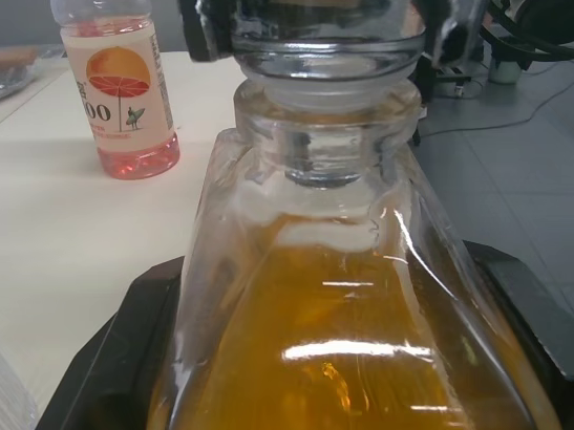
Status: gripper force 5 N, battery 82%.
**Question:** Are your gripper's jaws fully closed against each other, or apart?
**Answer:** They are apart, with one on each side of an object.

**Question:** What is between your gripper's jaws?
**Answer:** A clear bottle of amber liquid

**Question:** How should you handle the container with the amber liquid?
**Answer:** Keep it upright and move it slowly and gently, since it looks like glass and could break or spill.

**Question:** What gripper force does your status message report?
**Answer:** The reported gripper force is 5 N.

**Question:** Let me know the depth of the spot at column 98, row 93.
**Answer:** 287 millimetres

